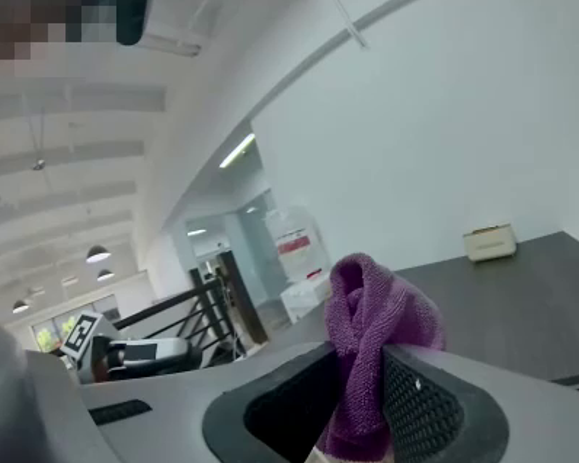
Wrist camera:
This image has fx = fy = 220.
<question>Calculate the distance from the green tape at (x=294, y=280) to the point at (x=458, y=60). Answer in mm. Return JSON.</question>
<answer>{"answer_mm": null}</answer>
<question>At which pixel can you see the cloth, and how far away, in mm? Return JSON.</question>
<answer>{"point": [370, 345], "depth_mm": 91}</answer>
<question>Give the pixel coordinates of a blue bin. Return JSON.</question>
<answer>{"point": null}</answer>
